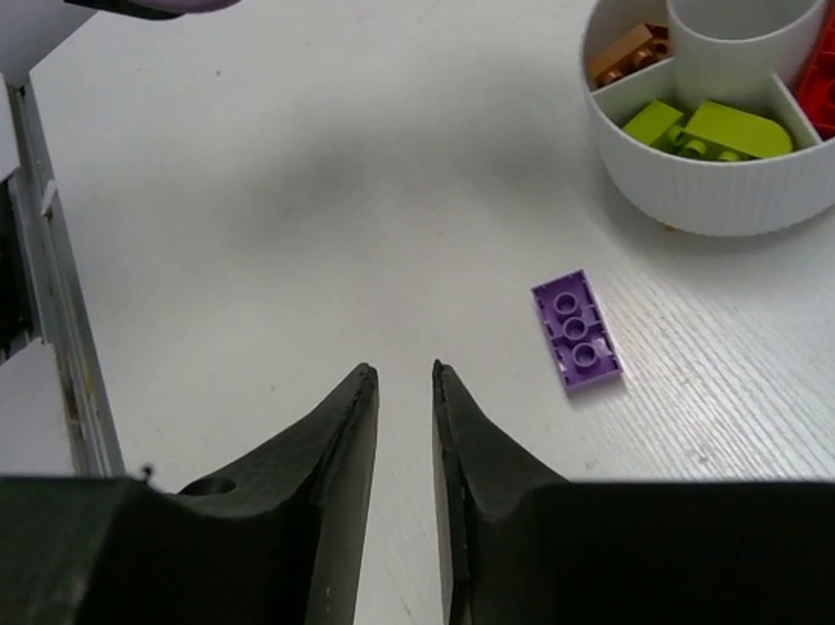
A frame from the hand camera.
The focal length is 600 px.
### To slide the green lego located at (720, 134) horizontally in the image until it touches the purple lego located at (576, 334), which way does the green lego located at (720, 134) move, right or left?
left

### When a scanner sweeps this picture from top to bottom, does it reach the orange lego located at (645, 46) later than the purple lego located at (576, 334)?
no

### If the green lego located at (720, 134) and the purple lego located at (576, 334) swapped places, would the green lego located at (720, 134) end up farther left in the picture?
yes

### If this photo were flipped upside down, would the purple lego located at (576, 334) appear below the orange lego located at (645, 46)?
no

